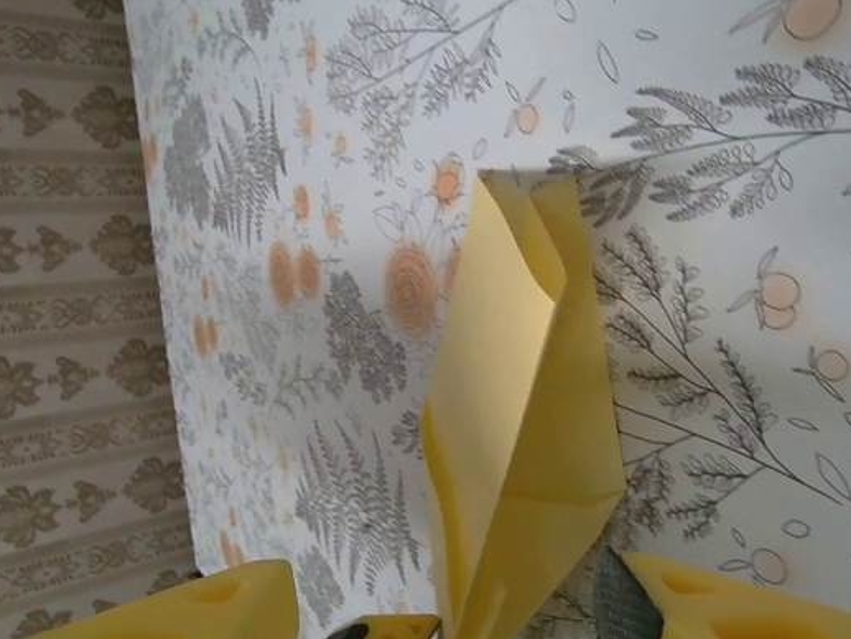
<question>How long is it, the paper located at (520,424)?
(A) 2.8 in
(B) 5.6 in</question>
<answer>(B)</answer>
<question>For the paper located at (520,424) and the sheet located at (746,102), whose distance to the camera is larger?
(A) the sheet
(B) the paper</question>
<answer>(B)</answer>
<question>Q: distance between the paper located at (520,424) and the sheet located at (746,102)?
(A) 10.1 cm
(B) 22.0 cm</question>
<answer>(A)</answer>
